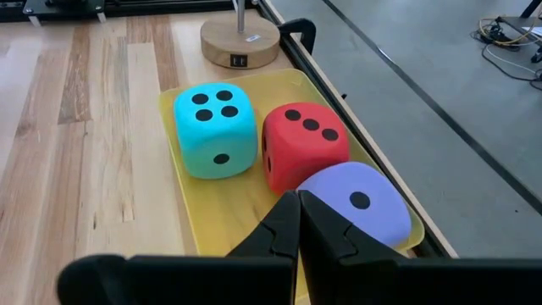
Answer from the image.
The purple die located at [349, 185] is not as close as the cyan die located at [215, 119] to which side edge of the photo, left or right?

left

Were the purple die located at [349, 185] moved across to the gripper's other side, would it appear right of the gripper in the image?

no

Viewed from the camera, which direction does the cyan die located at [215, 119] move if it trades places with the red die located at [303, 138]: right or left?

right

